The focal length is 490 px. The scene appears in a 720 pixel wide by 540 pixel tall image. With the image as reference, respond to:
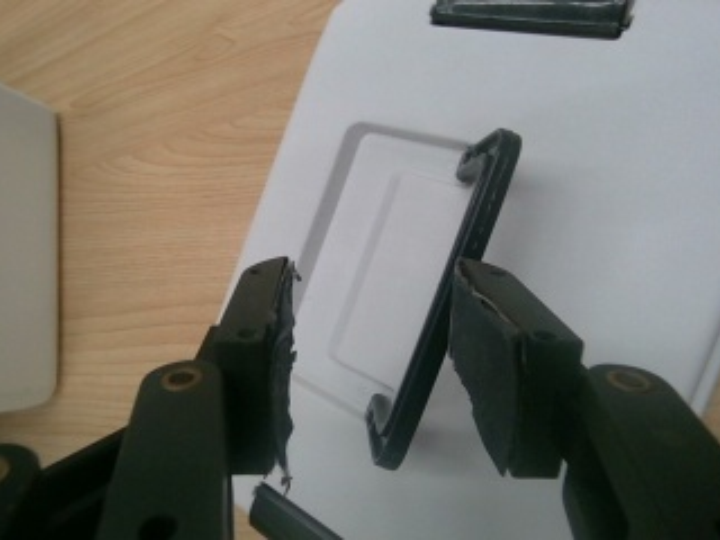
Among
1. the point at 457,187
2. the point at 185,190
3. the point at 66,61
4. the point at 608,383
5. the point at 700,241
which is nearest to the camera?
the point at 608,383

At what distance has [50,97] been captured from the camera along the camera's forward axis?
359mm

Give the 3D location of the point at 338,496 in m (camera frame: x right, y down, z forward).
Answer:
(-0.008, 0.086, 0.186)

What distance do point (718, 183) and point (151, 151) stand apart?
285 mm

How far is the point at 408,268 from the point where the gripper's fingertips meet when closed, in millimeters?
80

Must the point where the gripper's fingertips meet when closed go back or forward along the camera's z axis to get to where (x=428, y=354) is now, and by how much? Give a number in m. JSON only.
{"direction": "forward", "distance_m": 0.027}

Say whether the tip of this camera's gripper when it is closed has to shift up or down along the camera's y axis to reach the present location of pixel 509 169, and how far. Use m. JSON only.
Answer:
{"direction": "up", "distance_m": 0.034}

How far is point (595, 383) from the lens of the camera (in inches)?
2.73

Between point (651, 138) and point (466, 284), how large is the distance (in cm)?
11.1

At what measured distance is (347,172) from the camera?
0.690ft

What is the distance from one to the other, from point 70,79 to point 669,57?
0.374 m

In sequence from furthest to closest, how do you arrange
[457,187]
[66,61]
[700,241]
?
[66,61] → [457,187] → [700,241]

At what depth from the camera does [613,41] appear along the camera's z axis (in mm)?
169

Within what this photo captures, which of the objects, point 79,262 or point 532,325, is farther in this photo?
point 79,262

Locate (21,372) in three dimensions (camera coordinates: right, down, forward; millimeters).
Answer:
(-206, 62, 283)

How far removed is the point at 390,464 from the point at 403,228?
0.294ft

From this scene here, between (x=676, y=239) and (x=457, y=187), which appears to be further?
(x=457, y=187)

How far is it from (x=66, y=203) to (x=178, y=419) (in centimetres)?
33.4

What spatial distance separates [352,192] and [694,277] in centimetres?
12.4

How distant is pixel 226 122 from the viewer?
275mm

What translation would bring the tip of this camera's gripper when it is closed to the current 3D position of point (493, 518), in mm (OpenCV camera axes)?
(42, 76, 51)

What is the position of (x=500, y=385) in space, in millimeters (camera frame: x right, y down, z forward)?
(22, 19, 80)

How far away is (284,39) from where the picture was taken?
10.39 inches

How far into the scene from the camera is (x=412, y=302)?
18.7 cm

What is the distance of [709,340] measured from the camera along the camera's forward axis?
0.516 ft

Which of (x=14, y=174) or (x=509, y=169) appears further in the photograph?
(x=14, y=174)

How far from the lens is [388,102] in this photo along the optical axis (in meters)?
0.202
